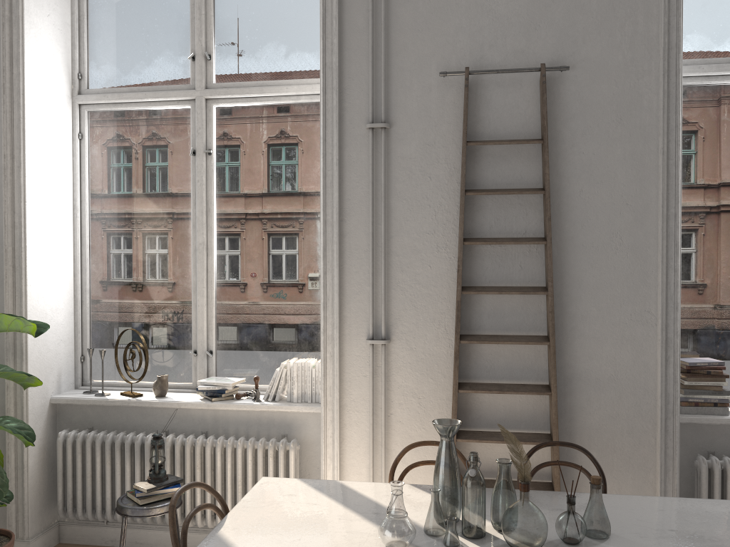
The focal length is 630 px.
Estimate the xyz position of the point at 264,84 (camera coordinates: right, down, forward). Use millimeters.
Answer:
(-636, -1237, 4016)

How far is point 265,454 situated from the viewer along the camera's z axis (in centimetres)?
374

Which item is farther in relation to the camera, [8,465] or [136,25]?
[136,25]

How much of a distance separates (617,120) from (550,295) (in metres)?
0.96

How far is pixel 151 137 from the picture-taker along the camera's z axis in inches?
164

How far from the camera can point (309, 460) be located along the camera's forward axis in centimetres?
380

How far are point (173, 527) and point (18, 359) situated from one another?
209 cm

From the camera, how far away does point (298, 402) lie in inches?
149

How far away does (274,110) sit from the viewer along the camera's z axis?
4029 millimetres

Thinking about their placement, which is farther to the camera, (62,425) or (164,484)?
(62,425)

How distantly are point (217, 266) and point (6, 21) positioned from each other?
1.88 metres

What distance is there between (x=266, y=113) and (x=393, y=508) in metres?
2.71

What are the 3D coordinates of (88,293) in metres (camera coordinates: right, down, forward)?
(-1.85, 0.09, 4.23)

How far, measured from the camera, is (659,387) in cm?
320

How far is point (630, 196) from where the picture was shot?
10.6 ft

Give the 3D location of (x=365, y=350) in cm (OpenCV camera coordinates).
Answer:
(0, 39, 346)

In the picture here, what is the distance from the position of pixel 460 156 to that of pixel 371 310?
3.12ft

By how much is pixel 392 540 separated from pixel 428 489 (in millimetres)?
646

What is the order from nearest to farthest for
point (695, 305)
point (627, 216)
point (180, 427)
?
1. point (627, 216)
2. point (695, 305)
3. point (180, 427)

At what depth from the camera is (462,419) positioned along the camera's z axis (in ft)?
11.1

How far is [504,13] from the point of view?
3.31m

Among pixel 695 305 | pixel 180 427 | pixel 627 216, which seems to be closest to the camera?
pixel 627 216

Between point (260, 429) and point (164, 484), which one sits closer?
point (164, 484)
